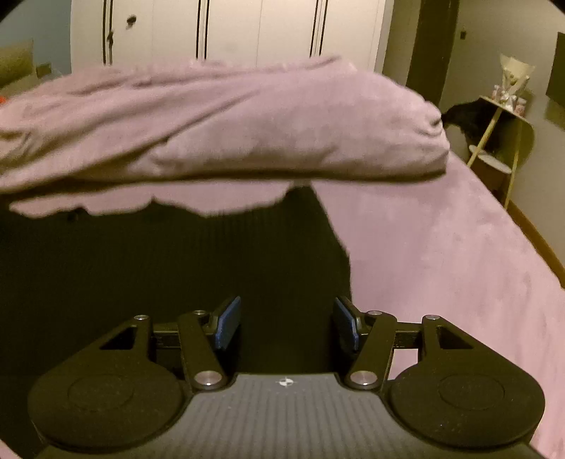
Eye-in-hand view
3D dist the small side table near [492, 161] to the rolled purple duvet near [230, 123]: 187.5cm
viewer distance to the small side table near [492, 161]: 136.9cm
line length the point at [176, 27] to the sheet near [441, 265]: 198.2cm
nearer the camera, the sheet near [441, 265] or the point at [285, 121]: the sheet near [441, 265]
